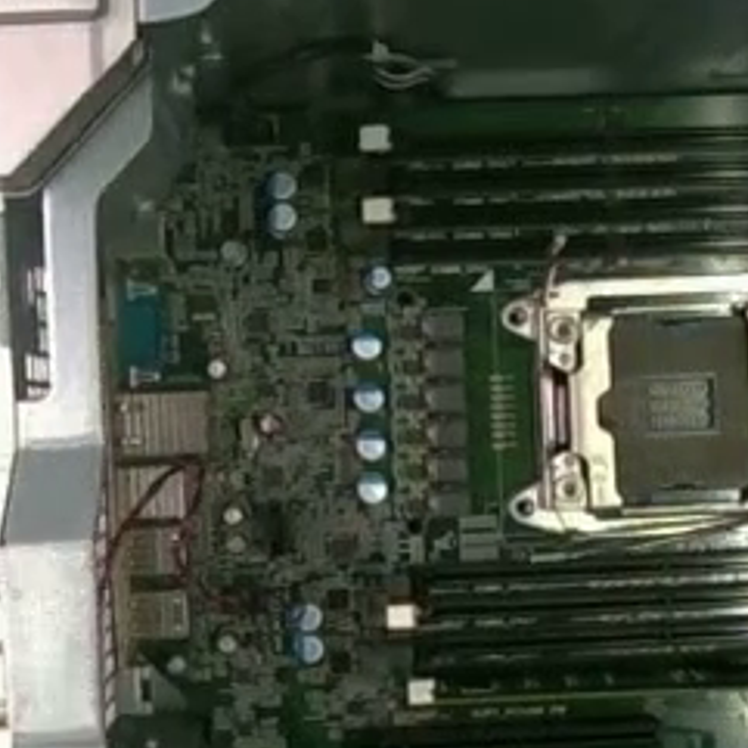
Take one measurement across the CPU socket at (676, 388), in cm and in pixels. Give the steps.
Actual span ≈ 7.6 cm
Endpoints: (673, 276), (682, 536)
Apparent span = √((682 - 673)² + (536 - 276)²) = 260 px
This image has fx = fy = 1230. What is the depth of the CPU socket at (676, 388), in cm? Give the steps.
Distance from the camera = focal length · actual span / apparent span = 1230 · 7.6 / 260 = 36.0 cm
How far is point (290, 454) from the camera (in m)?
0.357
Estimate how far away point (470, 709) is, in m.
0.360
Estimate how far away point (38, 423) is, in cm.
22.3
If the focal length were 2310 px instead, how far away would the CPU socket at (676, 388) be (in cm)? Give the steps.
Distance from the camera = focal length · actual span / apparent span = 2310 · 7.6 / 260 = 67.5 cm
